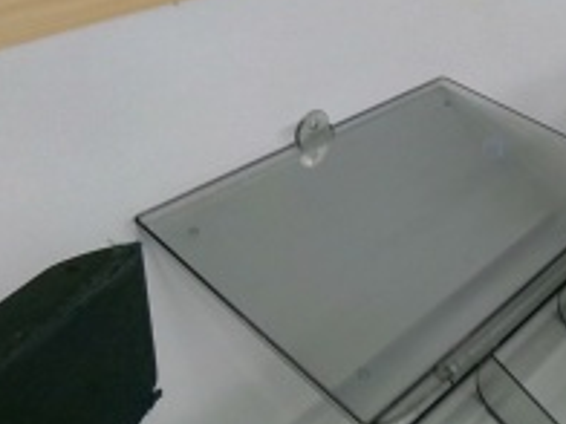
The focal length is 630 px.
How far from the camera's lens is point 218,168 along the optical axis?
27.5 centimetres

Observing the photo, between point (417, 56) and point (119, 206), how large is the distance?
18.7 cm

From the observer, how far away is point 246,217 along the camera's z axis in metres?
0.26

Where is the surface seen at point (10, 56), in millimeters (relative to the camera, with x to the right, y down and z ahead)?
(-112, -66, 291)

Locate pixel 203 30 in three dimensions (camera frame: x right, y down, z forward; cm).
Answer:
(-3.7, -9.0, 32.6)

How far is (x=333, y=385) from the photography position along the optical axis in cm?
22.4

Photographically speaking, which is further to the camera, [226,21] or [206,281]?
[226,21]

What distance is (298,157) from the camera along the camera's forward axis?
0.940ft

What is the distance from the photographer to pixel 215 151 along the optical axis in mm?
280

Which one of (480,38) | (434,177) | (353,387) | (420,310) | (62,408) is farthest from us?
(480,38)

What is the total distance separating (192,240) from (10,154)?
0.08 meters

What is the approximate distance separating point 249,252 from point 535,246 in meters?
0.13

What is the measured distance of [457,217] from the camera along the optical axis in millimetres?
281

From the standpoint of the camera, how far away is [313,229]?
264 mm

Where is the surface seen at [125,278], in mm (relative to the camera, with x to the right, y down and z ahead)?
(-19, 8, 83)

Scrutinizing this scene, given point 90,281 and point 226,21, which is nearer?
point 90,281

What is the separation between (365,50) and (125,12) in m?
0.13

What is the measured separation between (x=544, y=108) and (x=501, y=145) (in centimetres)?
5.3

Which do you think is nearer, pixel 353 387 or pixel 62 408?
pixel 62 408

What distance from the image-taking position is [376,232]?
0.27 m

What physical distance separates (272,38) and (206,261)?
14.0 centimetres

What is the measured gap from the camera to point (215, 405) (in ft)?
0.70

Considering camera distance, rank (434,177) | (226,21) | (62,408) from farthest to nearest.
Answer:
(226,21), (434,177), (62,408)
